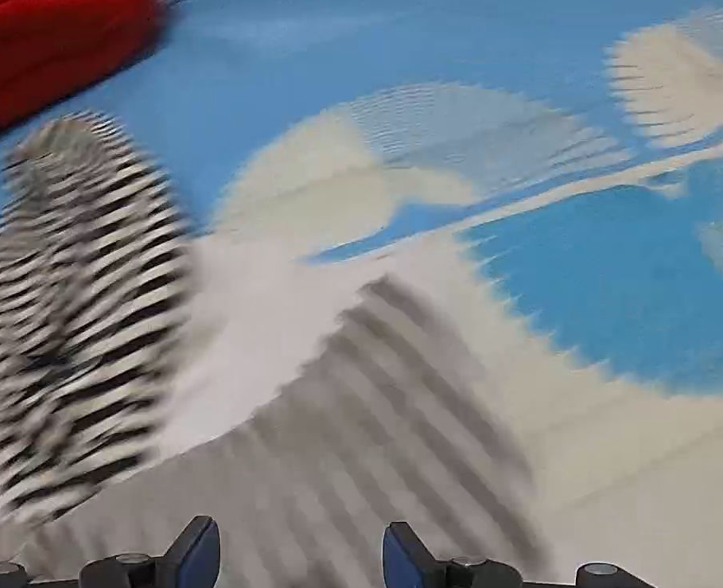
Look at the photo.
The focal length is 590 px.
Q: How far does the spot at (x=189, y=81) lie from the point of view of this shot?
[A] 0.345 m [B] 0.556 m
A: B
Q: which of the spot at (x=308, y=114) and the spot at (x=352, y=560) does the camera see from farther away
[A] the spot at (x=352, y=560) [B] the spot at (x=308, y=114)
A: B
Q: Given the spot at (x=503, y=547) and the spot at (x=275, y=375), return the one closer to the camera.
[A] the spot at (x=503, y=547) [B] the spot at (x=275, y=375)
A: A
Q: Along the viewing direction, how far away is the spot at (x=142, y=477)?
[A] 0.279 m [B] 0.435 m [C] 1.056 m [D] 0.678 m
A: A
Q: How far from the spot at (x=142, y=477) is the spot at (x=275, y=375)?
[A] 0.039 m [B] 0.087 m
A: B
Q: Depth estimate for the spot at (x=697, y=36), please.
[A] 0.272 m [B] 0.413 m
A: B
Q: Give an estimate of the distance between the spot at (x=503, y=547) and the spot at (x=189, y=81).
[A] 1.502 m [B] 0.299 m [C] 0.877 m [D] 0.513 m
A: D
